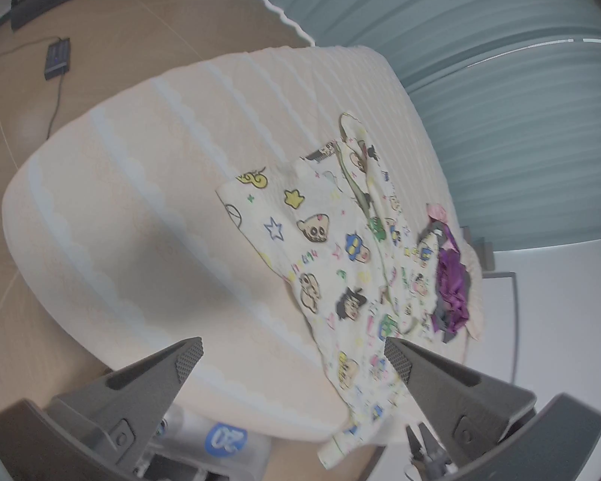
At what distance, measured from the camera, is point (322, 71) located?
339mm

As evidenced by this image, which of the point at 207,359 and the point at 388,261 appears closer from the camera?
the point at 207,359

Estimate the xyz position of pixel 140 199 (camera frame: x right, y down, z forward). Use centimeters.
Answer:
(-12.9, -3.5, 12.7)

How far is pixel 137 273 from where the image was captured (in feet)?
0.39

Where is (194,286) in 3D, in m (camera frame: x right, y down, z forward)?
(-0.088, 0.038, 0.146)

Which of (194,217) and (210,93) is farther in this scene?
(210,93)

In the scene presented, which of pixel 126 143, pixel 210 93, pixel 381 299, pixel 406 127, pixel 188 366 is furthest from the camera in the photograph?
pixel 406 127

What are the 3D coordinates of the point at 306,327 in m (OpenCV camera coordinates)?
(0.007, 0.100, 0.213)

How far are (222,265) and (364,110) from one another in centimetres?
48.8

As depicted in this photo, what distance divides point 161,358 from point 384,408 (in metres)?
0.45

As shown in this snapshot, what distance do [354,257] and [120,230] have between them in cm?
28.1

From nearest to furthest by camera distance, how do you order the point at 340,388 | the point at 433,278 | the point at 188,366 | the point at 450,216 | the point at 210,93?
the point at 188,366
the point at 210,93
the point at 340,388
the point at 433,278
the point at 450,216

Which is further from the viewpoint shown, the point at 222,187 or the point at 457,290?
the point at 457,290

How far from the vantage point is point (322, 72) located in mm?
338

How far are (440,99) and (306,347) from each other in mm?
1642

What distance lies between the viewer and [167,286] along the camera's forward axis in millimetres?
132

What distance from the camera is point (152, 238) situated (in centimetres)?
13.0

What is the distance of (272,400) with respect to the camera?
0.17m

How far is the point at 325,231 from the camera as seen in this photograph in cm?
24.0

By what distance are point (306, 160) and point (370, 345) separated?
1.006 feet

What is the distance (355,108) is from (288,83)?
19.7 centimetres

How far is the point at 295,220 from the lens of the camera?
0.21 metres

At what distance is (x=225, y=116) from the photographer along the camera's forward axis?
18.9 cm
